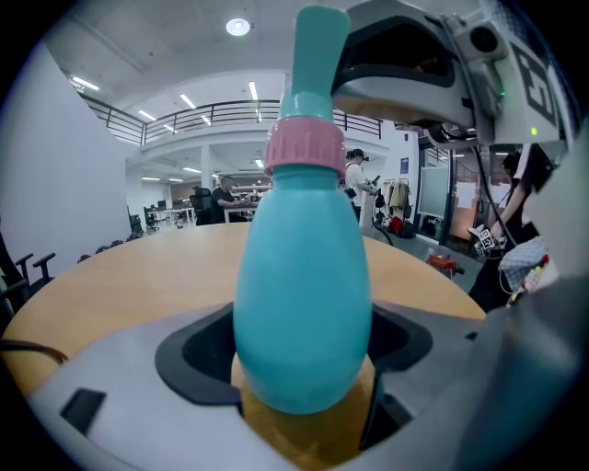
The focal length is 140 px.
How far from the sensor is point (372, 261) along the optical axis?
276 millimetres

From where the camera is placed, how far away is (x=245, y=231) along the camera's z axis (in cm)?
52.5

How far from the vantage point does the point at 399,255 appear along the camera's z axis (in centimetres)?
30.1

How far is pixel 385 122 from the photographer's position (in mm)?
3076

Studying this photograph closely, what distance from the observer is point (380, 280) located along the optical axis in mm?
207

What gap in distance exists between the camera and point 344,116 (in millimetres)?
3129

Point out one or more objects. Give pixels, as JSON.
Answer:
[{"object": "pink collar", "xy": [306, 142]}]
